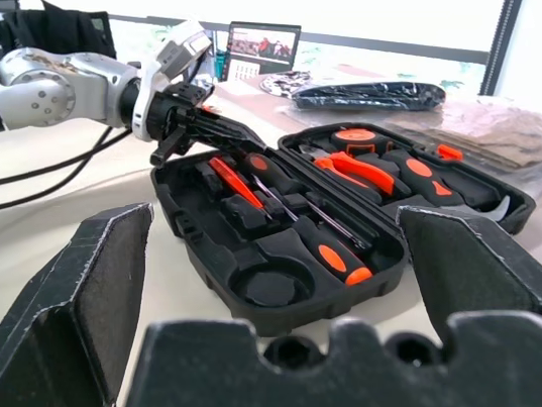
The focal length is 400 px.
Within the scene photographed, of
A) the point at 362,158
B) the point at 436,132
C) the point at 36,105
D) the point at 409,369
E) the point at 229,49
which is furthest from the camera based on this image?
the point at 229,49

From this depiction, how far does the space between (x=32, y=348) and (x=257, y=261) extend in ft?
0.783

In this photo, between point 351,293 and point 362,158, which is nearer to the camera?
point 351,293

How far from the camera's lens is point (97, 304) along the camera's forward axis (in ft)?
0.210

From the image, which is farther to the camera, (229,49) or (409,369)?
(229,49)

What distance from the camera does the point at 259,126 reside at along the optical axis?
59.5cm

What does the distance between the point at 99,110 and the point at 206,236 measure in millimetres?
162

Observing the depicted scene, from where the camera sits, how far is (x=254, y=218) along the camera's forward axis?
13.04 inches

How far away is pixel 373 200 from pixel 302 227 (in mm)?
74

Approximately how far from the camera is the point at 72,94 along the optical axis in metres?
0.333

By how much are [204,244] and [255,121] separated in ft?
1.158

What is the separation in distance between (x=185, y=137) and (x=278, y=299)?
18.6cm

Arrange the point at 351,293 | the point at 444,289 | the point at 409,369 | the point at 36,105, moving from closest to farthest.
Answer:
1. the point at 409,369
2. the point at 444,289
3. the point at 351,293
4. the point at 36,105

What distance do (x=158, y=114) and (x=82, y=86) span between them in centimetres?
6.9

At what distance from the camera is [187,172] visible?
40.5 cm

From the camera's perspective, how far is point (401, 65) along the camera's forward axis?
1034 millimetres

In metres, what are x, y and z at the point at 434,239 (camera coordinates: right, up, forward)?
(0.035, -0.008, 0.087)

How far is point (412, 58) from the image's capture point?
1.009 metres

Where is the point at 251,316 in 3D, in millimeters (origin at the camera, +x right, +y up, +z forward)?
(-12, -70, 247)

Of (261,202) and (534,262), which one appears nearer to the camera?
(534,262)

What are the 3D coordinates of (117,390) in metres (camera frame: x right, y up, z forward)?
(-0.028, -0.034, 0.070)

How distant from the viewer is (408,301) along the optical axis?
28.5 centimetres

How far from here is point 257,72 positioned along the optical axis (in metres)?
1.122
